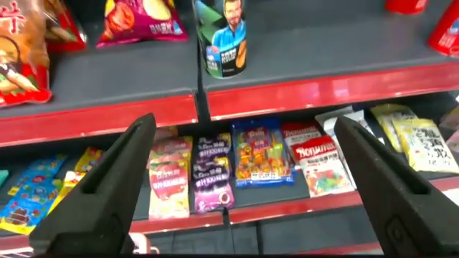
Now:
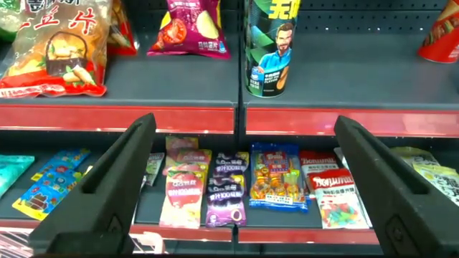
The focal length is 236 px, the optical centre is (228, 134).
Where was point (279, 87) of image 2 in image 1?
[239, 64]
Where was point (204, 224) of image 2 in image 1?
[193, 212]
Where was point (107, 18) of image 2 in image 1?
[39, 11]
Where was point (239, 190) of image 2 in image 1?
[224, 173]
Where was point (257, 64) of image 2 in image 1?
[210, 44]
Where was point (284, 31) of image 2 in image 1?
[231, 2]
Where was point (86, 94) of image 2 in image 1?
[29, 103]
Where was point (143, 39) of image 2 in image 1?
[90, 30]
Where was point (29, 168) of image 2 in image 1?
[4, 182]
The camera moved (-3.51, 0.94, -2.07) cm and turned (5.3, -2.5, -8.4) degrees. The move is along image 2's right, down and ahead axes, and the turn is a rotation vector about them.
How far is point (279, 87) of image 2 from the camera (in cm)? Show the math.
Same point in image 1: (239, 64)
Lens distortion: small
Without the rotation = (239, 64) rotated by (-5.3, 2.5, 8.4) degrees = (257, 90)
Shift in x = 257 − 279 = -22 px
Pixels from centre = 257 − 228 = 29 px
Depth = (focal length × move right − pixels from centre × move ahead) ÷ shift = (236 × (-3.51) − 29 × (-2.07)) ÷ (-22) = (-828.36 − (-60.03)) ÷ (-22) = -768.33 ÷ (-22) = 34.9 cm
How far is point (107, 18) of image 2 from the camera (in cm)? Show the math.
Same point in image 1: (39, 11)
Lens distortion: small
Without the rotation = (39, 11) rotated by (-5.3, 2.5, 8.4) degrees = (80, 18)
Shift in x = 80 − 107 = -27 px
Pixels from centre = 80 − 228 = -148 px
Depth = (focal length × move right − pixels from centre × move ahead) ÷ shift = (236 × (-3.51) − (-148) × (-2.07)) ÷ (-27) = (-828.36 − 306.36) ÷ (-27) = -1134.72 ÷ (-27) = 42.0 cm
